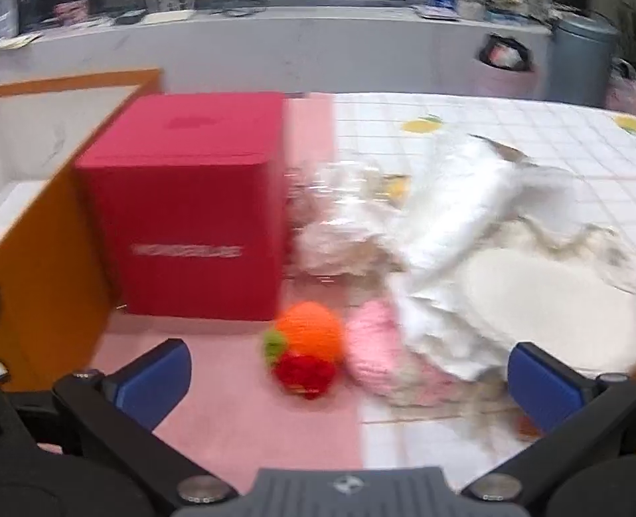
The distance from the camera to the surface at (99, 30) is 160.9 cm.
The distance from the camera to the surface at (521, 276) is 28.1 cm.
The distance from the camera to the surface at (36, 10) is 174.8 cm.
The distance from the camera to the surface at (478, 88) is 149.5 cm.
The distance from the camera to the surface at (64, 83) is 42.0 cm.
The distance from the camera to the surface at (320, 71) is 172.2 cm.
